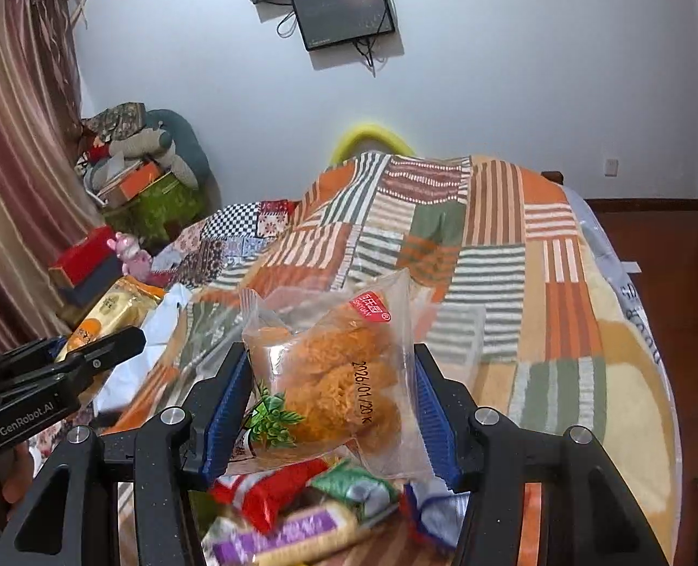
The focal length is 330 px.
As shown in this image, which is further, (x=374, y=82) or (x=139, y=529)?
(x=374, y=82)

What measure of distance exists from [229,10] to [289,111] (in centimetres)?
63.0

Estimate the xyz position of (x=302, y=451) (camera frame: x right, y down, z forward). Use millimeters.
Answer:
(-13, 52, 93)

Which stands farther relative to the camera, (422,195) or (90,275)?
(90,275)

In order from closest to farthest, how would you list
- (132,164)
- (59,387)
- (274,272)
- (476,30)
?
(59,387), (274,272), (476,30), (132,164)

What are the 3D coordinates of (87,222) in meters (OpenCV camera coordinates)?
(-1.418, -0.321, 1.400)

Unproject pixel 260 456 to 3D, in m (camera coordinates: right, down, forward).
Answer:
(-0.027, 0.056, 0.094)

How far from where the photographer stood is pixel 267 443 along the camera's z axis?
0.308 feet

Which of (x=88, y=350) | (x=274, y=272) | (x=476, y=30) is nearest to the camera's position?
(x=88, y=350)

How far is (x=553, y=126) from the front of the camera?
1236mm

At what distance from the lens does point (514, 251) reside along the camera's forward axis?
0.531 meters

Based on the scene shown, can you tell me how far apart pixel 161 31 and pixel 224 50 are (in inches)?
17.35

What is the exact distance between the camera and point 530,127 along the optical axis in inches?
50.04

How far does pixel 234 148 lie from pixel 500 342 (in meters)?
1.671

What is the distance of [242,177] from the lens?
1725 mm

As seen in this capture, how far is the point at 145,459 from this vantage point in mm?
57

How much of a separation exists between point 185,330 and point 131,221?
4.213 ft

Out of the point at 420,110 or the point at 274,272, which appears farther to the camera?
the point at 420,110

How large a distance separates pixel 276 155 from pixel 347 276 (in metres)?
1.276

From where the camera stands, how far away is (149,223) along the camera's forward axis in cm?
142.5

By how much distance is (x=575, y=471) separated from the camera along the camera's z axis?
0.054 metres

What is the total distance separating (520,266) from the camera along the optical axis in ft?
1.630

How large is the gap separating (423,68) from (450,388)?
1504 millimetres
